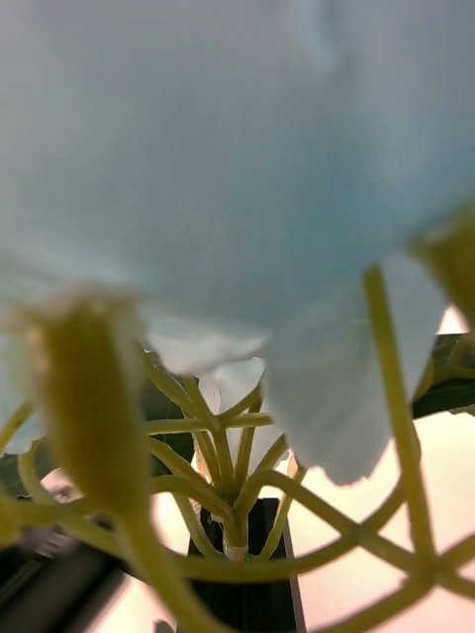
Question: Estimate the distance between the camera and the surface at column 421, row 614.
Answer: roughly 32 cm

